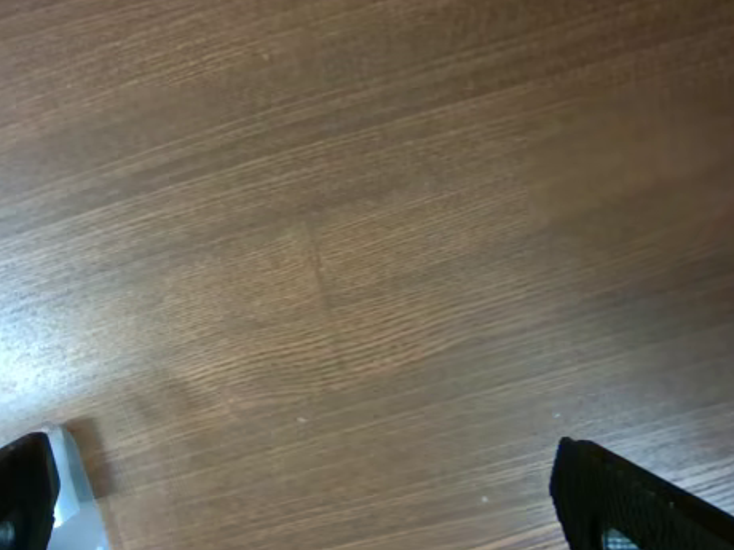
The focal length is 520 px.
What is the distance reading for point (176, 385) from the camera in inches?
12.17

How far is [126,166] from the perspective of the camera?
1.011 feet

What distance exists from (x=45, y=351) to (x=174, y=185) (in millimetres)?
131

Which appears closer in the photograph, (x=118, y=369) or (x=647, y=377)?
(x=118, y=369)

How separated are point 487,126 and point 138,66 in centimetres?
22.0

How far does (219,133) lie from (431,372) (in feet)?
0.644

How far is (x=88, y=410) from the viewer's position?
0.305 m

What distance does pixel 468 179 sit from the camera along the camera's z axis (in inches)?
12.69

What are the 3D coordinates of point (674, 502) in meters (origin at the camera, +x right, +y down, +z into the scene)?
(0.040, 0.030, 0.072)

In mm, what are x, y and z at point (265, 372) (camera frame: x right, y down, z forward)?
(-63, 59, 313)

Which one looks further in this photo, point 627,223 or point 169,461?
point 627,223

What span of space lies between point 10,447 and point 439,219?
270 millimetres

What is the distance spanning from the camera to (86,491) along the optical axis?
0.304 m

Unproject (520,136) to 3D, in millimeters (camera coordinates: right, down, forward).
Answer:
(93, -85, 325)

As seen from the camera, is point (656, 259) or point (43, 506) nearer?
point (43, 506)

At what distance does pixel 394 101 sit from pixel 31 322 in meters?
0.265

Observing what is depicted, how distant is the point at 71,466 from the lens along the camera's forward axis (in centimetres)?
29.9

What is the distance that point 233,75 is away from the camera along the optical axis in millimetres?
314

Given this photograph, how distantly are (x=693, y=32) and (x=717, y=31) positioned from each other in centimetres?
1.4

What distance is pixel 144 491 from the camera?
1.009ft

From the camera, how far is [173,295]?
1.015 ft
